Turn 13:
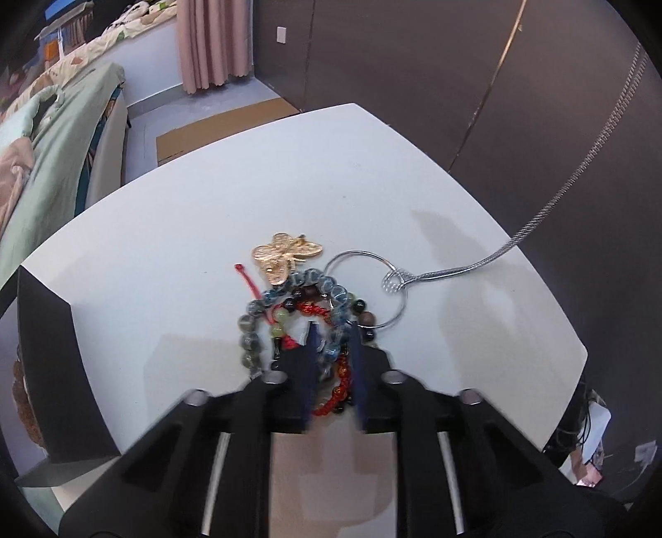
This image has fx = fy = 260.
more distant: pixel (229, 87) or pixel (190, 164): pixel (229, 87)
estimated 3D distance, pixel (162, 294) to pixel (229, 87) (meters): 1.62
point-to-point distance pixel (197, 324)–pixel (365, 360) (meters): 0.10
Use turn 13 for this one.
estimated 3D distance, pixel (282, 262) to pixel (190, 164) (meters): 0.14
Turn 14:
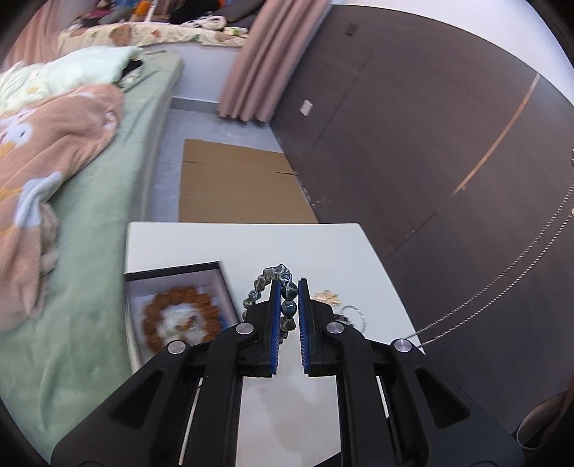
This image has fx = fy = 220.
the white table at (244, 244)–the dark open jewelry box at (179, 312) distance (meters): 0.15
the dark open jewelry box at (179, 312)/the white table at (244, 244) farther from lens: white table
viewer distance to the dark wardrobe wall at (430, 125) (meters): 0.61
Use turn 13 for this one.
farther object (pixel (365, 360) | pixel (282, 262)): pixel (282, 262)
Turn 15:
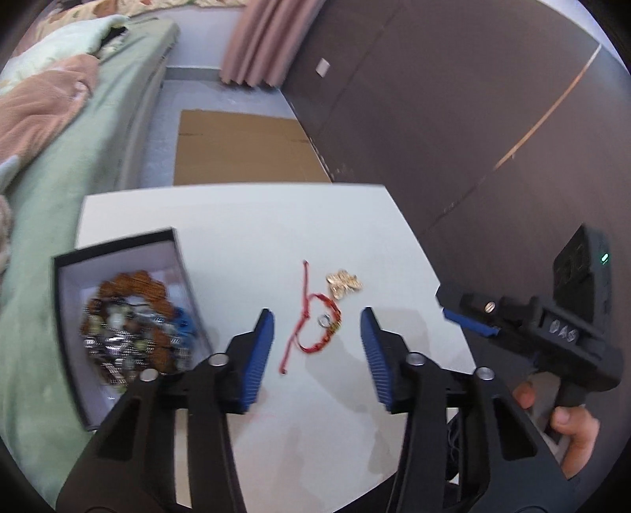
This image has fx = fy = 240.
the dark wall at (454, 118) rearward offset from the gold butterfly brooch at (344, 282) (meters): 0.30
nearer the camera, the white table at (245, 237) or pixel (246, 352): pixel (246, 352)
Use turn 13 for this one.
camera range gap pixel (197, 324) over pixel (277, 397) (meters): 0.06
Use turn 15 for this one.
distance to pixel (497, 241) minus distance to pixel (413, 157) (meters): -0.20
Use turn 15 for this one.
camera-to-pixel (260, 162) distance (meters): 0.98
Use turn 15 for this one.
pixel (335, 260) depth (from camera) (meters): 0.28
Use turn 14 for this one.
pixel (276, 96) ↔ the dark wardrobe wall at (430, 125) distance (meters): 1.21
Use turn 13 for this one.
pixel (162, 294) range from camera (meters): 0.13
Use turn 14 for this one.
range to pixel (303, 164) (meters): 1.29
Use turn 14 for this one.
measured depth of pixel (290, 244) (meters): 0.36
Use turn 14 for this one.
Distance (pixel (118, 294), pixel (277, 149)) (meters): 1.46
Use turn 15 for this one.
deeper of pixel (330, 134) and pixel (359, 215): pixel (330, 134)
